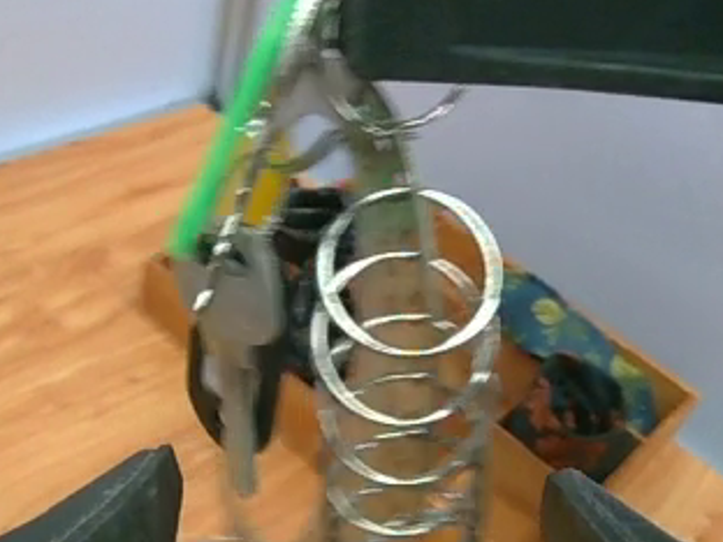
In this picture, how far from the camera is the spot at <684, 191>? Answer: The spot at <684, 191> sits about 71.5 cm away.
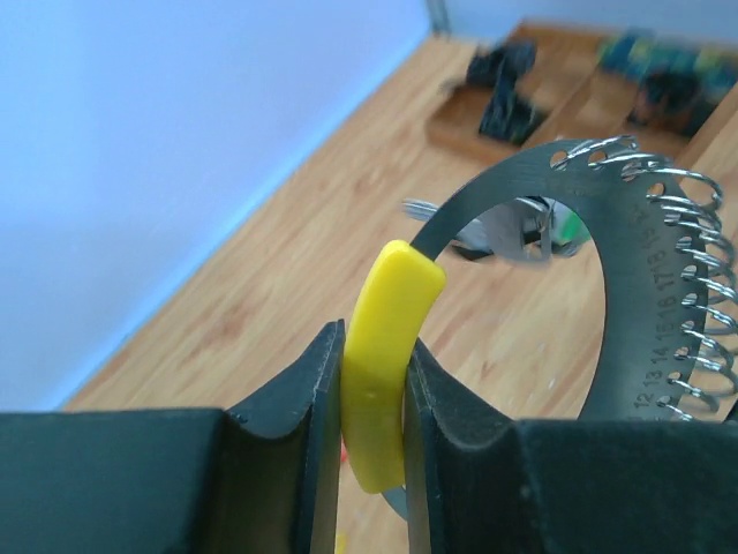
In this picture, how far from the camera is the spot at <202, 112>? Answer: The spot at <202, 112> sits about 69.4 cm away.
